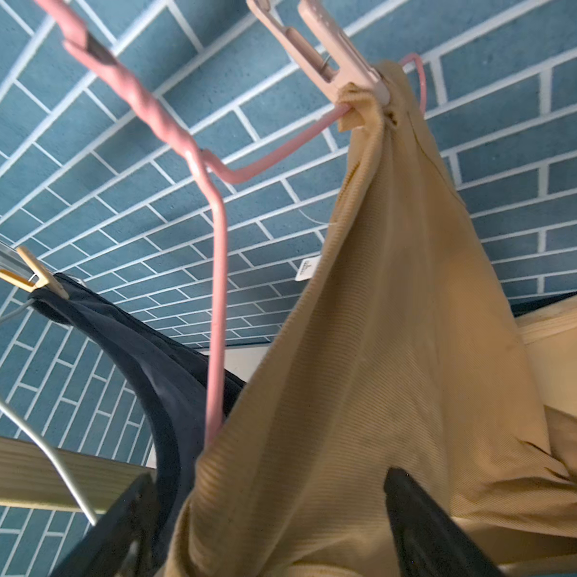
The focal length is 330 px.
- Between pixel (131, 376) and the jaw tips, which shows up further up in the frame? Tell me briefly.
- In the frame, pixel (131, 376) appears further up.
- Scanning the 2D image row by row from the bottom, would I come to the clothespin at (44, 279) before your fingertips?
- No.
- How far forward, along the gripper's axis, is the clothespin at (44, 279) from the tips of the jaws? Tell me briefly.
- About 0.216 m, forward only.
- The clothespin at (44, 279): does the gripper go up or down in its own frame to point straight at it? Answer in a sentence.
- You'd move down.
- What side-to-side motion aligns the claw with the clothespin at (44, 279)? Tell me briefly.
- 0.207 m to the left, roughly.
